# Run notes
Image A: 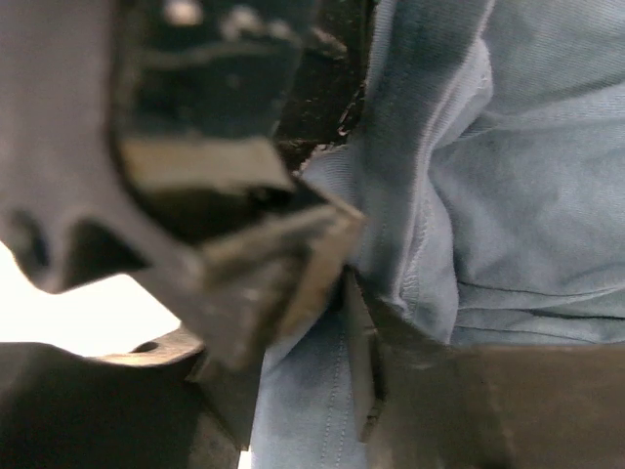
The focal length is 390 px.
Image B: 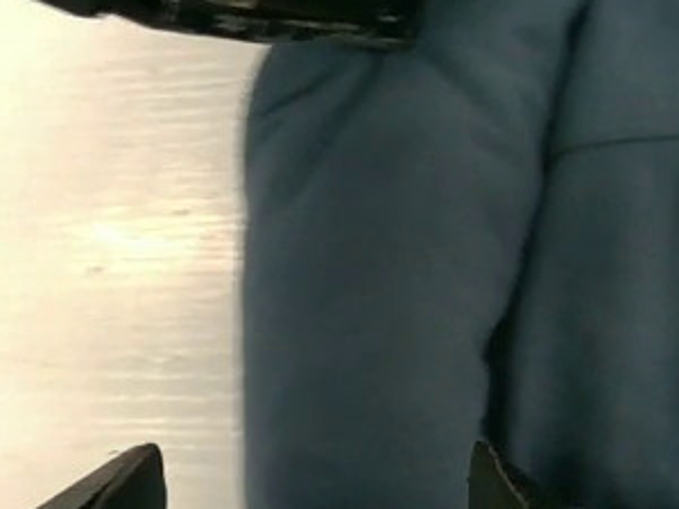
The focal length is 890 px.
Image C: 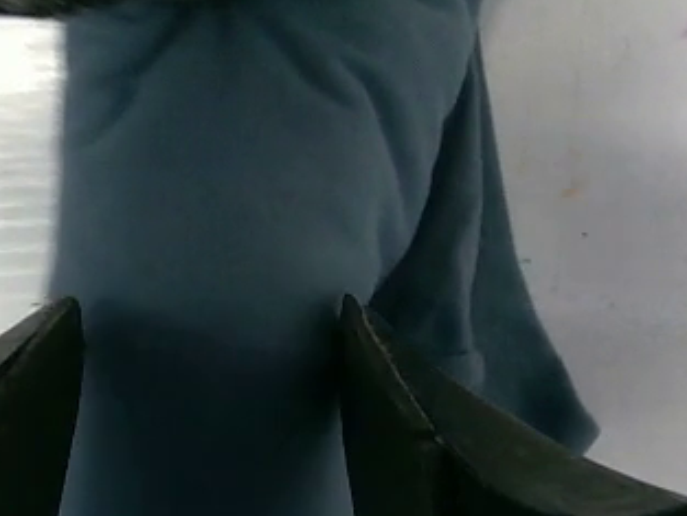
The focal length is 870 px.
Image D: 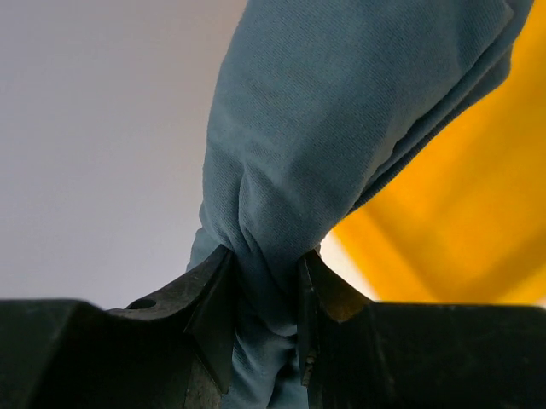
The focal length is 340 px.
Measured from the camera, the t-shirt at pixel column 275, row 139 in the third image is 15 centimeters away.
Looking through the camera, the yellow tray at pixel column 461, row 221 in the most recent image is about 29 centimeters away.
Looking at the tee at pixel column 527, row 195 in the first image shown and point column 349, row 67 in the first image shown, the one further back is the tee at pixel column 527, row 195 in the first image shown.
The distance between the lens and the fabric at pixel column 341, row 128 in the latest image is 10 centimeters.
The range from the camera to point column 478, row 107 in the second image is 20 centimeters.
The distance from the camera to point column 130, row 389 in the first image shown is 5 centimeters.
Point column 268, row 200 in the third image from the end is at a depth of 21 centimeters.
